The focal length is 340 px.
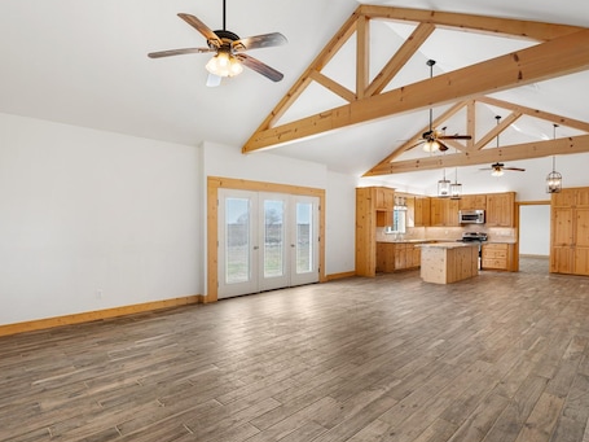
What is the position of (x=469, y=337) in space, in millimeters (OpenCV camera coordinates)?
(2159, 1444, 4098)

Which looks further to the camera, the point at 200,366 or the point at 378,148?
the point at 378,148

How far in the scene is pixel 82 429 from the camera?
7.54 ft

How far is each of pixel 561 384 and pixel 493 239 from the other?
907 centimetres

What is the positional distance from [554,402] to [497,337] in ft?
5.22

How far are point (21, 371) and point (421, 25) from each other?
5.85 meters

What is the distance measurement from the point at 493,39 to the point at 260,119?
3708 mm

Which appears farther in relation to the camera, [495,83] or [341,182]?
[341,182]

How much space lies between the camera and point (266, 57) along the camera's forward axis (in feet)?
16.4

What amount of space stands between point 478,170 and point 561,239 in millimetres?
2965

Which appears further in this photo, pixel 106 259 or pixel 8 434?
pixel 106 259

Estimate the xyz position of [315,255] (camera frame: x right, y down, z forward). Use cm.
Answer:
(52, 88, 832)

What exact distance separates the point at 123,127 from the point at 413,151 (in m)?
7.94

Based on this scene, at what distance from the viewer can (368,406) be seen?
254cm

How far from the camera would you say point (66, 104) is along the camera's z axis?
186 inches

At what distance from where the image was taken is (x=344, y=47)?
5677mm

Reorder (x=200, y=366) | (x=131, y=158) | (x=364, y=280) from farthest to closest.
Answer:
(x=364, y=280) > (x=131, y=158) > (x=200, y=366)

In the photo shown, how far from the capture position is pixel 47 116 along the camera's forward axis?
4.80 m

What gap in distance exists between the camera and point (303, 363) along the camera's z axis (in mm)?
3362

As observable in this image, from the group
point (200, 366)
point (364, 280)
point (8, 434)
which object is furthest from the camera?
point (364, 280)

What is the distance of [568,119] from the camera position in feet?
20.7

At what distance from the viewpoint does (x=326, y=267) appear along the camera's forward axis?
8.78 m

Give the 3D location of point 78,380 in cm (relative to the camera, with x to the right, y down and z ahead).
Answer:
(-196, 145, 306)
